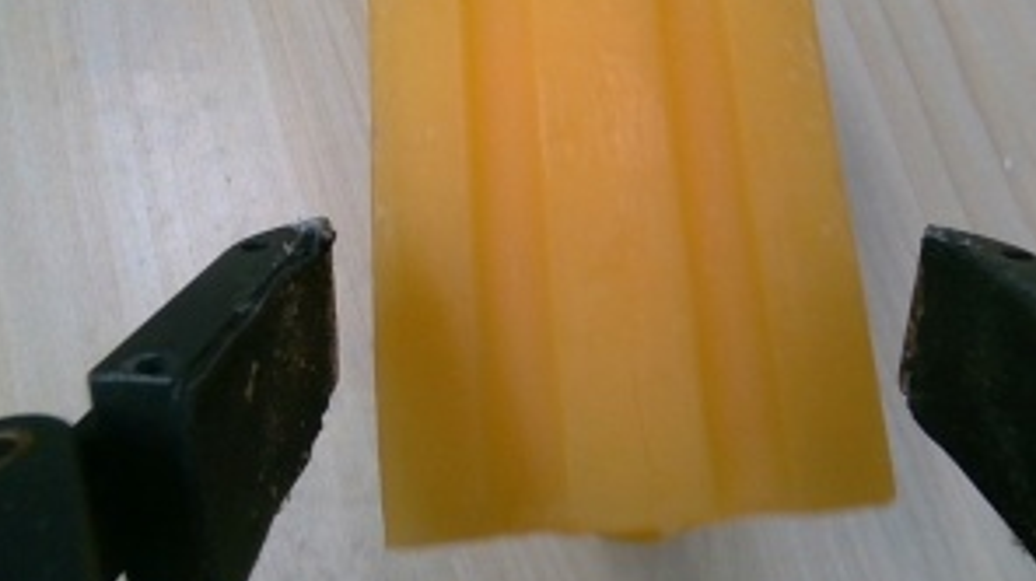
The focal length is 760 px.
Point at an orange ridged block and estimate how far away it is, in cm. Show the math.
Pixel: (624, 372)
Endpoints: (374, 207), (839, 177)
Size in the image = √((839 − 374)² + (207 − 177)²) = 466 px
Actual size ≈ 7.0 cm
Depth = focal length × actual size / size in the image = 760 × 7.0 / 466 = 11.4 cm
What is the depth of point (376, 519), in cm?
18.4
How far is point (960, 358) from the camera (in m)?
0.09
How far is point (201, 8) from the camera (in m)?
0.22
